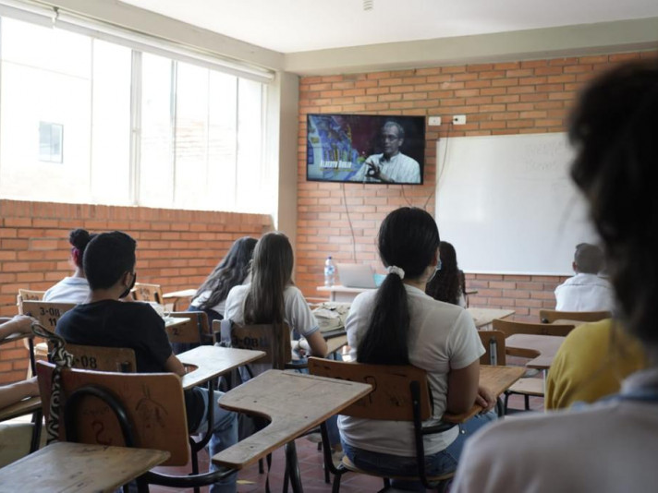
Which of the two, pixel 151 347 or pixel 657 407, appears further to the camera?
pixel 151 347

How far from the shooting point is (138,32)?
6087 millimetres

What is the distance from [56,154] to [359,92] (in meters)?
3.27

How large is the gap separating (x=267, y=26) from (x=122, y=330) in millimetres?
4834

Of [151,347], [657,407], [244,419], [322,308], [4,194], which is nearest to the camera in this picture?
[657,407]

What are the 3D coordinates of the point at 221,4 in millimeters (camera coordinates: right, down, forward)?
(-930, -2095, 5831)

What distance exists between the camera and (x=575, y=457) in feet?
1.84

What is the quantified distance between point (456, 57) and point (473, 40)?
24 centimetres

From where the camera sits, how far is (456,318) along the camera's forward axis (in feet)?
6.84

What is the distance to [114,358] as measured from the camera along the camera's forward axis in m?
2.14

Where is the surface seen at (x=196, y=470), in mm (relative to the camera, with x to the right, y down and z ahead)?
(-549, 928, 2796)

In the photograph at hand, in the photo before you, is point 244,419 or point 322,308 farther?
point 322,308

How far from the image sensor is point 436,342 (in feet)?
6.83

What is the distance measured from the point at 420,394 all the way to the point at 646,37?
5.29 metres

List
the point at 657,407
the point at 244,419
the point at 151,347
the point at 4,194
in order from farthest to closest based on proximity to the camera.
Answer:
the point at 4,194 > the point at 244,419 > the point at 151,347 > the point at 657,407

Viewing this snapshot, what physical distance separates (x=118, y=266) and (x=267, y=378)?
28.4 inches

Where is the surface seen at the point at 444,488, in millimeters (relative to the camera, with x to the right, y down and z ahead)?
(379, 794, 2206)

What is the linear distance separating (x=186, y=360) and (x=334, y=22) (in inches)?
184

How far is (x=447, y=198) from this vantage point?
691 centimetres

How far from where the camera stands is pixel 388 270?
7.17ft

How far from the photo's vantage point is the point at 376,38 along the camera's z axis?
6792 millimetres

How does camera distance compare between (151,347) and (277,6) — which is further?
(277,6)

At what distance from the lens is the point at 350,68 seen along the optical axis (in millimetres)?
7226
